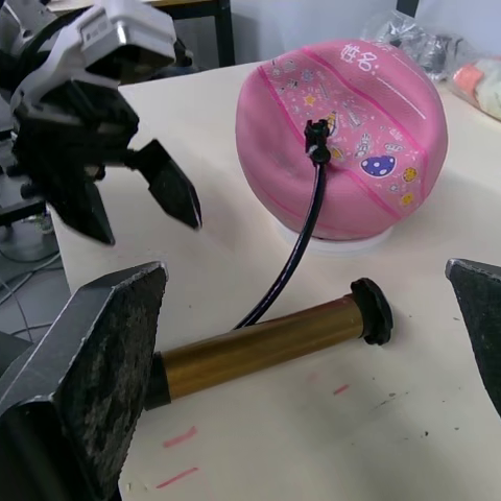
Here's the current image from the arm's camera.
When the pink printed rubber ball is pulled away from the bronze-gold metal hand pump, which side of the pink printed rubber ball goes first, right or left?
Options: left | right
right

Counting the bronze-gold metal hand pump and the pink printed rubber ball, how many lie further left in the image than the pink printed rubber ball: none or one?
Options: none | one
one

